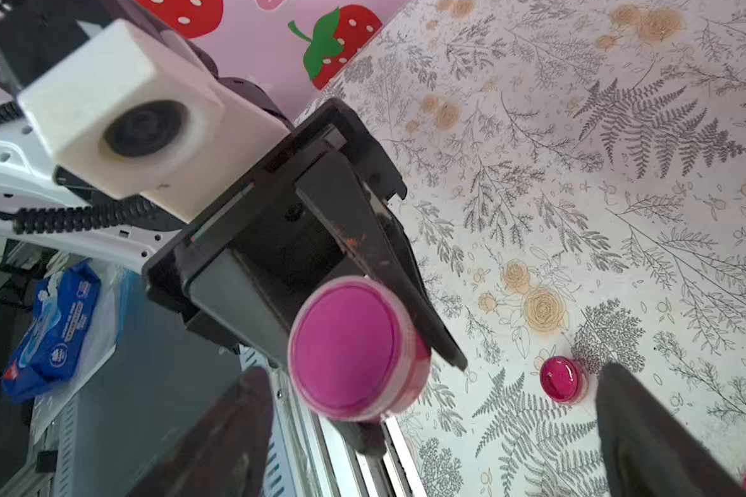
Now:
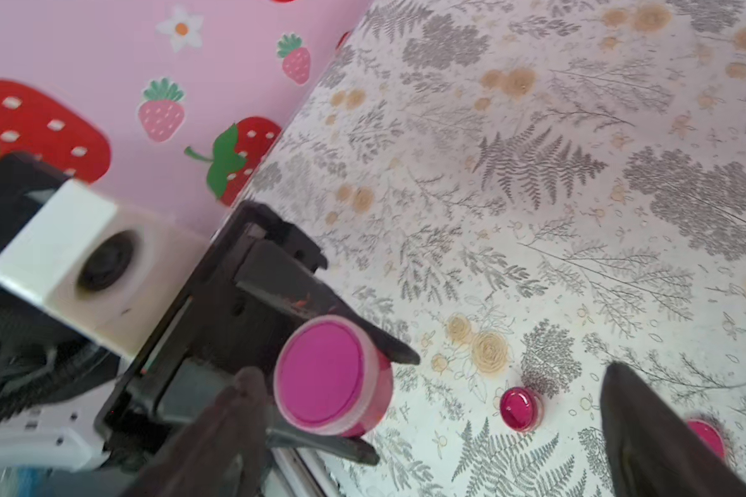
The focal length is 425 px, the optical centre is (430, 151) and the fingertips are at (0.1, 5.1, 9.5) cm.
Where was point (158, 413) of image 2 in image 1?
[189, 292]
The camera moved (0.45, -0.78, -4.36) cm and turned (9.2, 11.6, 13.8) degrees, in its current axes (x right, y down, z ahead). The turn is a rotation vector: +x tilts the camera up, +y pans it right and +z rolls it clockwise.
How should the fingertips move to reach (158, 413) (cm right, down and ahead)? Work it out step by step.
In image 1: (189, 292)
Lens distortion: small
With the camera's turn undone = (189, 292) rotated by (-9.2, -11.6, -13.8) degrees = (93, 483)
Disparity in y = 483 - 413 = 70 px
Pixels from centre = 483 - 151 = 332 px
Depth = (focal length * move down - pixels from centre * move ahead) / disparity = (425 * (-0.78) - 332 * (-4.36)) / 70 = (-331.5 - (-1447.52)) / 70 = 1116.02 / 70 = 15.9 cm
Right of the camera: about -10.1 cm
Down from the camera: about 9.1 cm
From the fingertips = (right, down, depth) - fingertips = (-10.1, 9.1, 15.9) - (0.1, 5.1, 9.5) = (-10.2, 4.0, 6.4) cm
Between the fingers? no
